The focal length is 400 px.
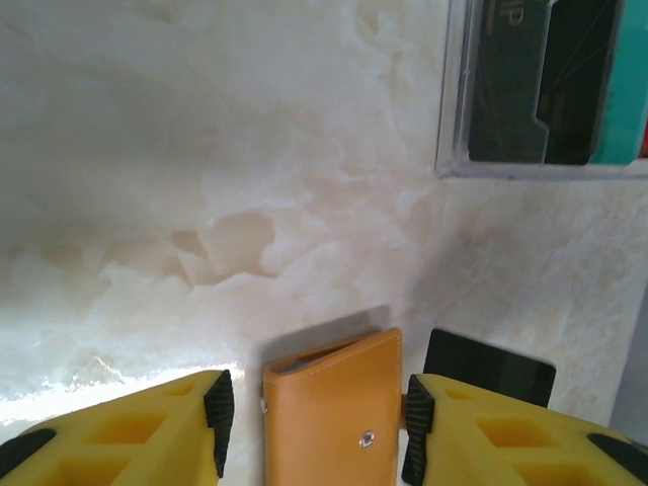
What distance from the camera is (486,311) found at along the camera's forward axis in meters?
0.271

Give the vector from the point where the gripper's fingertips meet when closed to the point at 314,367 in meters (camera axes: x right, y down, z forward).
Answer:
(-0.002, 0.016, 0.071)

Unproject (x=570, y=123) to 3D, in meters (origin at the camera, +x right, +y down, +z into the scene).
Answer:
(0.114, -0.056, 0.178)

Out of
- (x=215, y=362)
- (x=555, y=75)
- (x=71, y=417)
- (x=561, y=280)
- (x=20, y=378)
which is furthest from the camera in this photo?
(x=561, y=280)

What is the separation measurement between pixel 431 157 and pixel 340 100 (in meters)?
0.066

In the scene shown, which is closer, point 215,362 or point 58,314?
point 58,314

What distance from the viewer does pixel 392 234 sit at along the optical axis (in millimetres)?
197

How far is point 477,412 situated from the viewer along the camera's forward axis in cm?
7.0

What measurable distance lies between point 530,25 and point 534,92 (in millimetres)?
30

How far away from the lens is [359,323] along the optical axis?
0.646 ft

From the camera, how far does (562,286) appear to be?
1.124ft

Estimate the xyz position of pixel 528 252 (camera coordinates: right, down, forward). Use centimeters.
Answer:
(15.4, 0.5, 29.0)

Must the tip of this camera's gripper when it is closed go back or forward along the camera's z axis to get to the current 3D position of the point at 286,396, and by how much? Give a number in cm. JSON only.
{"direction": "forward", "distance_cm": 6.4}

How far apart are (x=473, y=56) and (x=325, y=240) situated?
0.125m

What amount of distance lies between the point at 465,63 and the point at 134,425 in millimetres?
213

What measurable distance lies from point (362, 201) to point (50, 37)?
0.409 feet

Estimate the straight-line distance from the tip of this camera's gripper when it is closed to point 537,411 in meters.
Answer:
0.045

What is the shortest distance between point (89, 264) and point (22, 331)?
1.00 inches

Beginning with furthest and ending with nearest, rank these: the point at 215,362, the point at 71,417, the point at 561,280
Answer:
the point at 561,280, the point at 215,362, the point at 71,417

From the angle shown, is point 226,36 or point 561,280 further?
point 561,280

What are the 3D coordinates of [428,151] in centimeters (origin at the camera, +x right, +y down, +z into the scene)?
(5.6, -4.8, 20.1)

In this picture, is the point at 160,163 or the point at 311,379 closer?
the point at 160,163

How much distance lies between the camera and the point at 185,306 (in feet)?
0.462

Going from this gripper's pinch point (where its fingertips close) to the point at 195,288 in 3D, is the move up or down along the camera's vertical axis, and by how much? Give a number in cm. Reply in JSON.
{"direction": "up", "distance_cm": 1.9}

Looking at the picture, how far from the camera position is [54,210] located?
0.365 ft

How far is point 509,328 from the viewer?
29.8cm

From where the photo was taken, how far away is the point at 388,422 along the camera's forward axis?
0.201 m
